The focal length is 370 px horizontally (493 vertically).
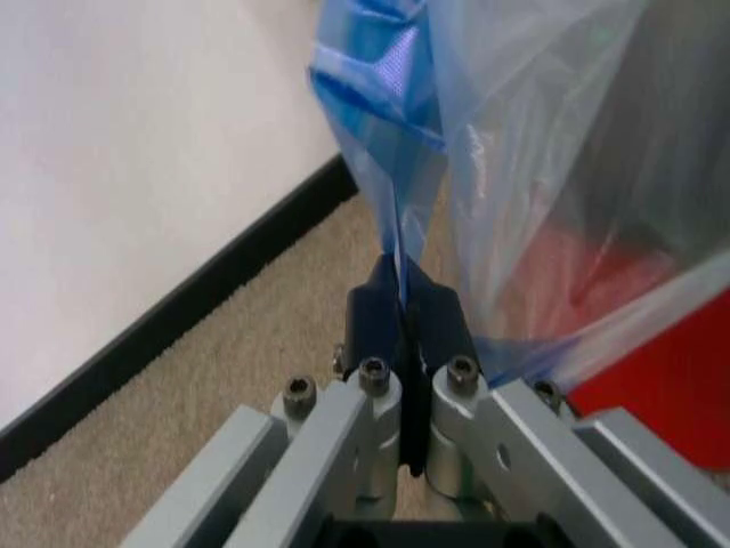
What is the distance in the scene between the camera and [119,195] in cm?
38.4

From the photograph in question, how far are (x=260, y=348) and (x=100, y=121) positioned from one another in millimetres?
230

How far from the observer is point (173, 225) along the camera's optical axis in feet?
1.377

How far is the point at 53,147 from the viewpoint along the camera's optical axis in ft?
1.130

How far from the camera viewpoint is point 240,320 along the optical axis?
45.4 cm

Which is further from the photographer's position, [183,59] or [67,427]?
[67,427]

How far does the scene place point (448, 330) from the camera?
0.106m

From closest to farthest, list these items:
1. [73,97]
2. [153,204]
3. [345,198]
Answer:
[73,97]
[153,204]
[345,198]

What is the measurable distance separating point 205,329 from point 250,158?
0.174 metres

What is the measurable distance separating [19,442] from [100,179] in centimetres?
29.5

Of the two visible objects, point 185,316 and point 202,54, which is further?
point 185,316

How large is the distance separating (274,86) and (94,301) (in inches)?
10.97

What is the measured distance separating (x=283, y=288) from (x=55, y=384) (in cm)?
29.3

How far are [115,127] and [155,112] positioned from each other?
3.8 centimetres

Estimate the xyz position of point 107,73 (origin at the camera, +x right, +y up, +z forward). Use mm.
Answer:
(-236, 139, 337)

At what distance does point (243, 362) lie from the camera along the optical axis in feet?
1.377

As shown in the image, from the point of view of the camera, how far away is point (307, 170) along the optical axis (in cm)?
45.3

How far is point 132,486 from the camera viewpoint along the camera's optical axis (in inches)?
15.53

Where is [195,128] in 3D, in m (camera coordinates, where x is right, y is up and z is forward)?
(-0.176, 0.115, 0.386)

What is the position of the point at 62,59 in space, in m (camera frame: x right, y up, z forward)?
(-0.264, 0.141, 0.321)

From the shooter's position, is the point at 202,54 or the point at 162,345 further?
the point at 162,345

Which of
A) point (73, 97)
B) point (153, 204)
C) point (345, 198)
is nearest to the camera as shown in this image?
point (73, 97)

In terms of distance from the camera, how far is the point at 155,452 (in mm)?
405
